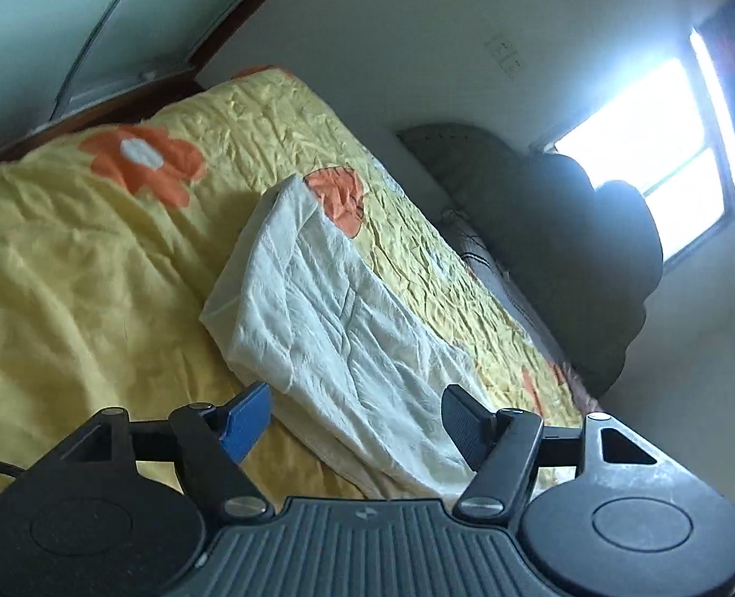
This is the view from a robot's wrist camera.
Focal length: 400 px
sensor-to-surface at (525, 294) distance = 1.86 m
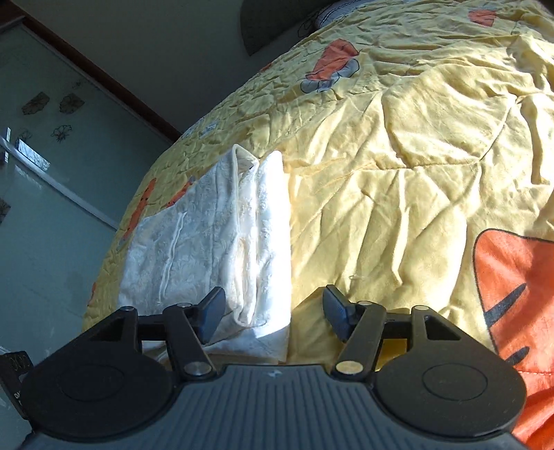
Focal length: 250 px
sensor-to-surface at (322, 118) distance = 0.27 m
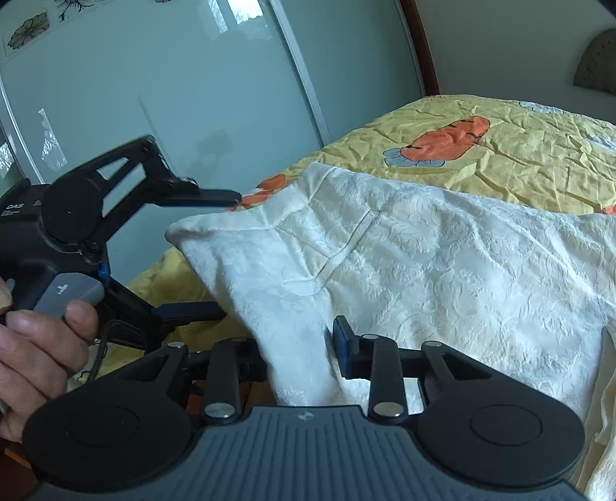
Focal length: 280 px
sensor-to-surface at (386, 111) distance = 1.07 m
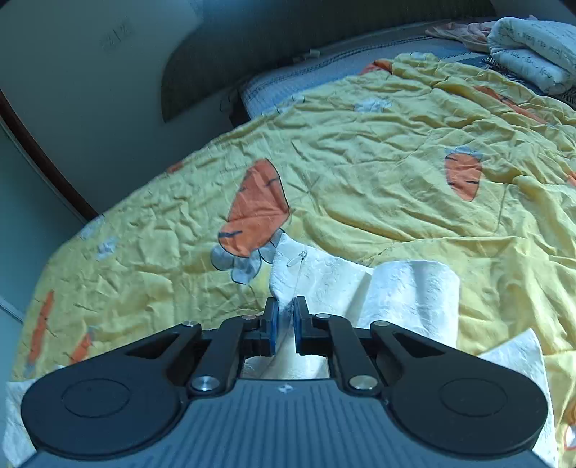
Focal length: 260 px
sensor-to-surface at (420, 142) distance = 0.30 m
